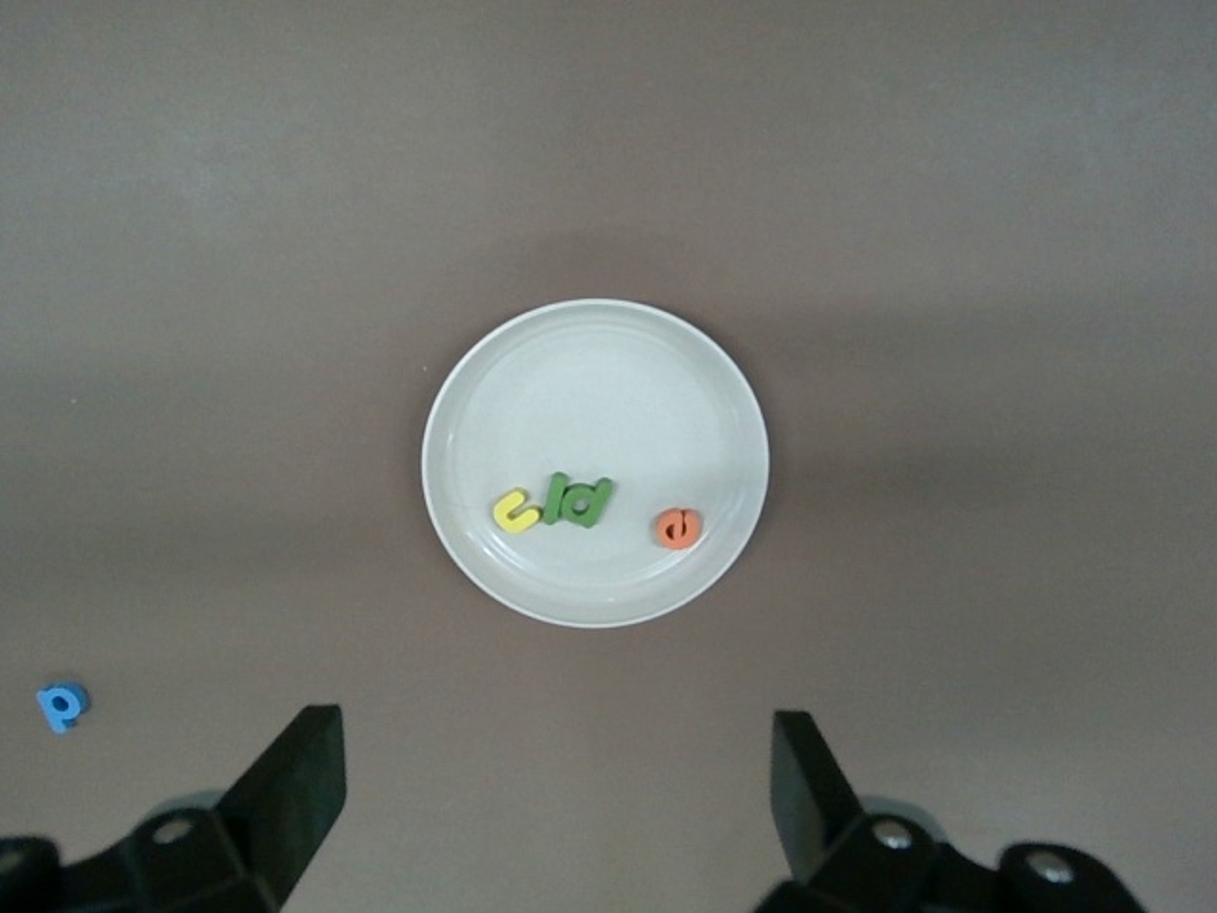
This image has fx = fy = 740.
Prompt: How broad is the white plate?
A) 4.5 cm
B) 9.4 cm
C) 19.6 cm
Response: C

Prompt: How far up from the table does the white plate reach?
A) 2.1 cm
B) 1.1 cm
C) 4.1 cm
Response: A

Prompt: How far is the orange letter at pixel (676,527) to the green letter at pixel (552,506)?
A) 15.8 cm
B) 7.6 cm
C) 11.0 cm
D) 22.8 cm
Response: B

